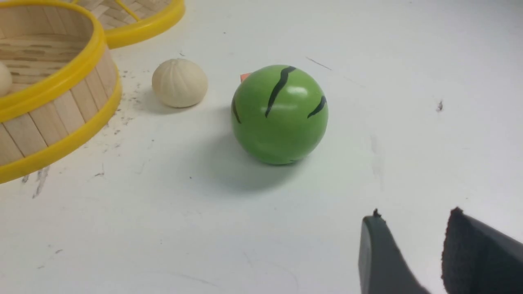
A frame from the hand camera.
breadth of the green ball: 7.2 centimetres
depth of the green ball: 25.6 centimetres
